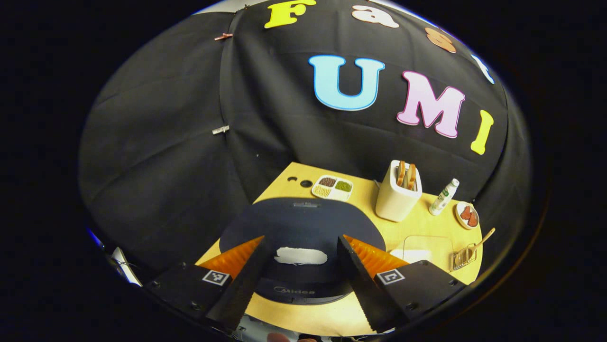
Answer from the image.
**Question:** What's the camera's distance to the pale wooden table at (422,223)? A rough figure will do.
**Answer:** I'd say 45 centimeters.

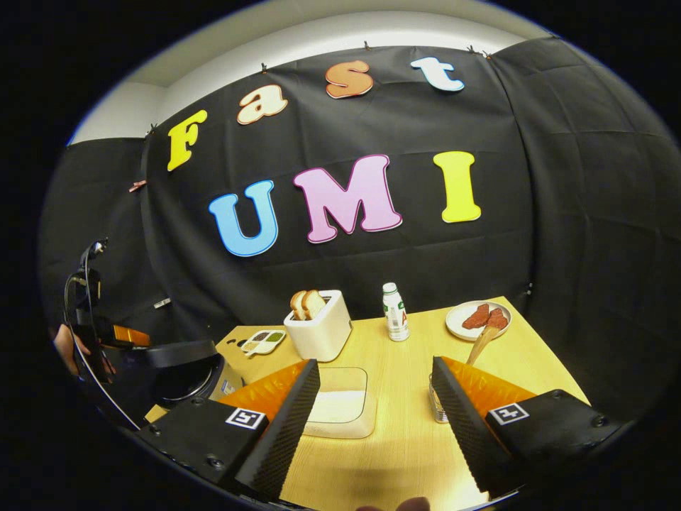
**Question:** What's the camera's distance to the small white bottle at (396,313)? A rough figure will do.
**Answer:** I'd say 60 centimeters.

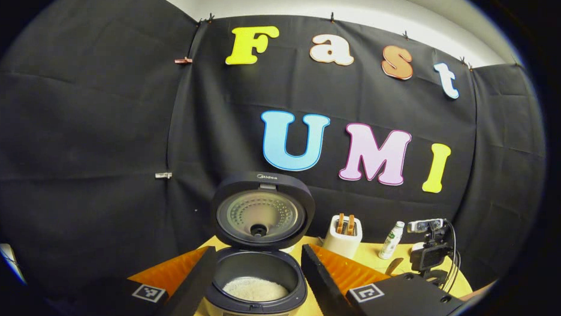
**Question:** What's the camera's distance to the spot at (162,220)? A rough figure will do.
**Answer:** I'd say 90 centimeters.

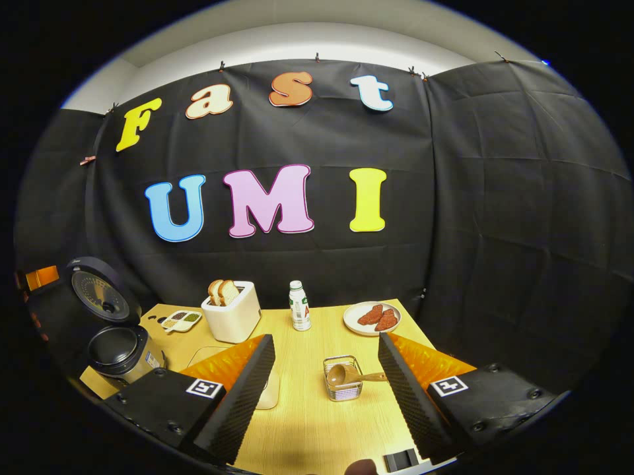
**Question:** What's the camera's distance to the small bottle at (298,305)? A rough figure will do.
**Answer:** I'd say 64 centimeters.

